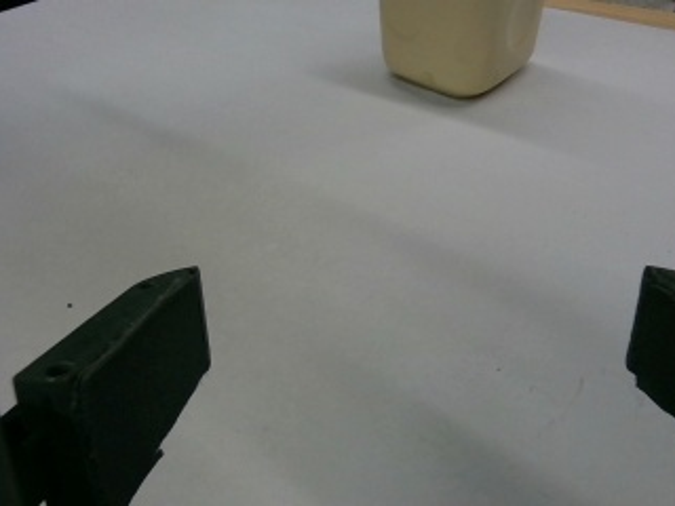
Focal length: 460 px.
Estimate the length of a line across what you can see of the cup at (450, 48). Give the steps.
Actual size ≈ 9.4 cm
Edge pixels: (382, 48), (532, 48)
Size in pixels = 532 - 382 = 150 px
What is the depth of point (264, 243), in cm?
20.7
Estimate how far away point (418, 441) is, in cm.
14.2
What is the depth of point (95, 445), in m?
0.06
